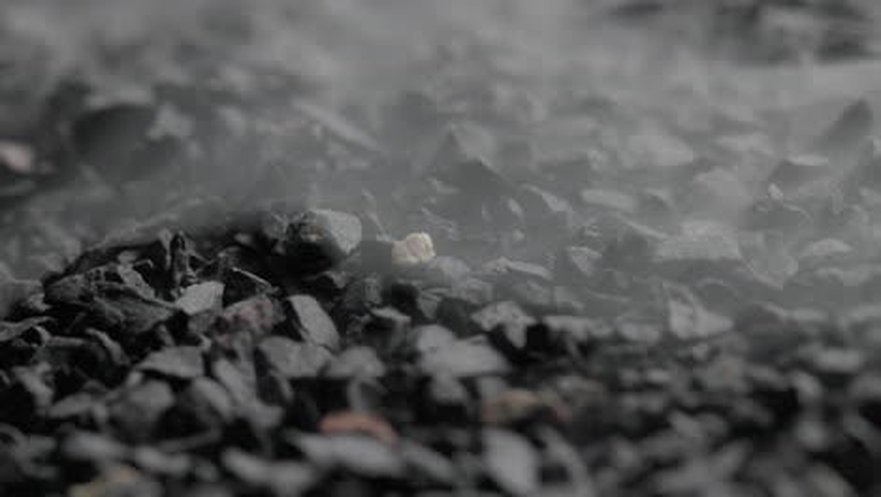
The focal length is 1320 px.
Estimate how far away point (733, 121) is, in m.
0.483
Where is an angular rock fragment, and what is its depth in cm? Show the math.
Position in the image: (319, 240)
Opposite edges: (275, 251), (360, 228)
Size in the image = √((360 − 275)² + (251 − 228)²) = 88 px
True size ≈ 2.7 cm
Depth = focal length × true size ÷ size in the image = 1320 × 2.7 ÷ 88 = 40.5 cm
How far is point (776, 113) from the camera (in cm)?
48.7
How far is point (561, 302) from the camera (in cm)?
37.9
